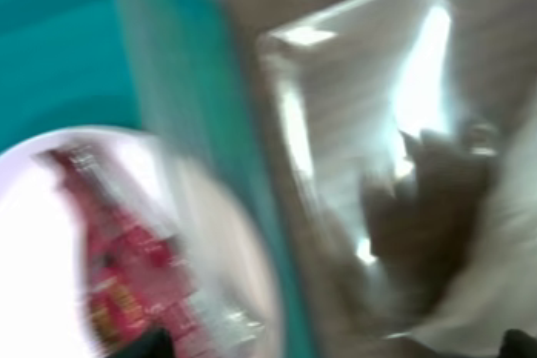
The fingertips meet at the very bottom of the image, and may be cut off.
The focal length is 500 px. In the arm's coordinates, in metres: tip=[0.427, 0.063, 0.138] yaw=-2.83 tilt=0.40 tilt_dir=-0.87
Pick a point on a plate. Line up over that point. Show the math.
Plate: pixel (11, 338)
Where the gripper would land: (383, 232)
Gap right in the picture ~ -0.194 m
Gap up in the picture ~ -0.064 m
Picture right, in the arm's axes = (cos(yaw), sin(yaw)) = (cos(-2.83), sin(-2.83)) = (-0.952, -0.307)
Picture up, in the arm's axes = (-sin(yaw), cos(yaw)) = (0.307, -0.952)
Move = gap right * picture right + gap up * picture up = -0.194 * (-0.952, -0.307) + (-0.064) * (0.307, -0.952) = (0.165, 0.120) m
Goal = tip + move = (0.427, 0.063) + (0.165, 0.120) = (0.592, 0.183) m
Length of the move = sqrt(0.165**2 + 0.120**2) = 0.204 m
Lined up already (within 0.02 m)? 0.204 >= 0.02, so no
